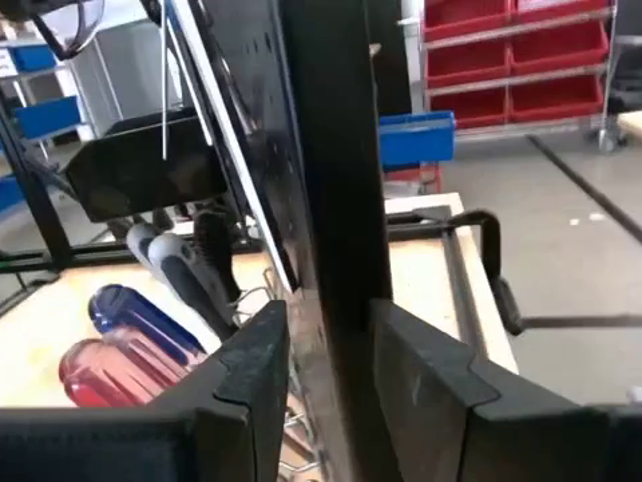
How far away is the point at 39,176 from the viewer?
0.745 m

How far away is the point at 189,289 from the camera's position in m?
0.323

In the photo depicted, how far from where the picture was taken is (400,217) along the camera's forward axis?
0.777 metres

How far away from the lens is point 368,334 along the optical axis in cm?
11.1

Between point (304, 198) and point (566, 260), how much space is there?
227.0 cm

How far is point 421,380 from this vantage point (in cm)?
7.3

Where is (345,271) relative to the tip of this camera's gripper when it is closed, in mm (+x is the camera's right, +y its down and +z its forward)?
(5, -12, -3)

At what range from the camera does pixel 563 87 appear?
321.8cm

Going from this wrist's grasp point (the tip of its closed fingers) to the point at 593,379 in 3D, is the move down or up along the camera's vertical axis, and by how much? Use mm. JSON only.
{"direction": "down", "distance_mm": 418}

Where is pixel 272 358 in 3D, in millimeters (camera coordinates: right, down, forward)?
(-9, 20, 74)

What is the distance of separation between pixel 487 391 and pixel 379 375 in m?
0.033

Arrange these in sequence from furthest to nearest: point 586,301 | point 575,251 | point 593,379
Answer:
point 575,251
point 586,301
point 593,379

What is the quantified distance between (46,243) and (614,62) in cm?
356.7

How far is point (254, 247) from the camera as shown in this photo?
75.9cm

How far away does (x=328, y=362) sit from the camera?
116 millimetres

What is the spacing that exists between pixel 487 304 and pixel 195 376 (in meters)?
0.518

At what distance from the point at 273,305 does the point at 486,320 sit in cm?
45.6

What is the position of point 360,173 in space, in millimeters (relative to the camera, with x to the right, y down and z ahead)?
(9, -16, 100)

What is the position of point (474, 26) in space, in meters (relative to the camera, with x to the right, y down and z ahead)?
(1.063, -1.505, 3.104)

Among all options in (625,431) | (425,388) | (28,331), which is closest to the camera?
(625,431)

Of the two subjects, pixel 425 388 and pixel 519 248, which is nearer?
pixel 425 388

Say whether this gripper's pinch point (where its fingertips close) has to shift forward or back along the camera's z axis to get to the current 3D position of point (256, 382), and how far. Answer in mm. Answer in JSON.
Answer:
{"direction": "back", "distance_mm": 46}

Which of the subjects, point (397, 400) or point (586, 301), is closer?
point (397, 400)

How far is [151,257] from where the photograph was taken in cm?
32.0

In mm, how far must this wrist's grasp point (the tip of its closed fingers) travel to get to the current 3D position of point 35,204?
862

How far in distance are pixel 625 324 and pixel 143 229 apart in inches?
71.45

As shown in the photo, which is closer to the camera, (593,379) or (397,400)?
(397,400)
